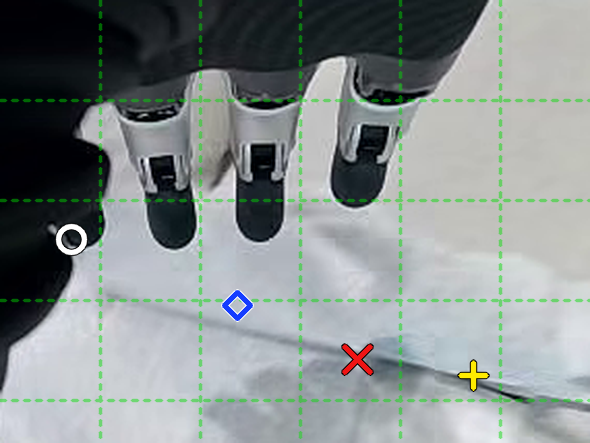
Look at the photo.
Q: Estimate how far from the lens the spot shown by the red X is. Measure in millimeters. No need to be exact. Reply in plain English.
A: From the viewpoint of this photo, the spot shown by the red X is 282 millimeters away.
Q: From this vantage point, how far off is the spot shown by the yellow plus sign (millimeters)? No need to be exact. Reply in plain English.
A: Along the camera's viewing axis, the spot shown by the yellow plus sign is 270 millimeters out.
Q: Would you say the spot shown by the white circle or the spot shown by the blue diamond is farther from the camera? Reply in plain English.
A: For the spot shown by the white circle versus the spot shown by the blue diamond, the deeper object is the spot shown by the blue diamond.
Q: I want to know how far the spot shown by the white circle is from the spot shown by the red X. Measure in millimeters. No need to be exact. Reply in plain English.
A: Between the spot shown by the white circle and the spot shown by the red X, the distance is 149 millimeters.
